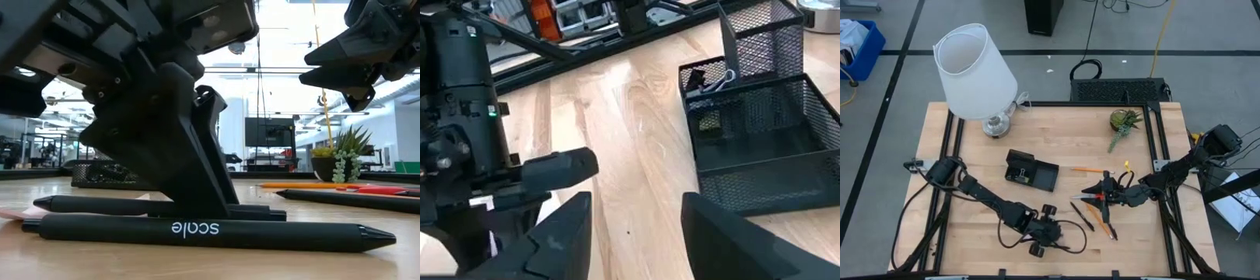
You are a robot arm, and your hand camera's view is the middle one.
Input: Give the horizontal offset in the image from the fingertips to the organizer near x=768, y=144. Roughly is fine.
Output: 14cm right, approximately.
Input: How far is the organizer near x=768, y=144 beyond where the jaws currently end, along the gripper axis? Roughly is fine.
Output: Roughly 19cm ahead of the tips.
